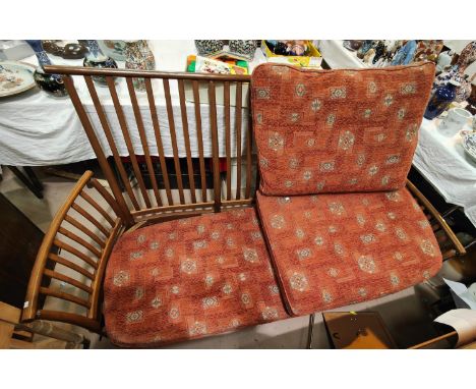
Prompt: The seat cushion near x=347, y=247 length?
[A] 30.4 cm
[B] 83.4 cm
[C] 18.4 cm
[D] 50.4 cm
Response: D

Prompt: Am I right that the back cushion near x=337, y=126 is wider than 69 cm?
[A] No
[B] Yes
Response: A

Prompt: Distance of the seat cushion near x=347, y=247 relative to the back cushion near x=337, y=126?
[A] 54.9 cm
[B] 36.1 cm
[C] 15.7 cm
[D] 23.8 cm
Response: B

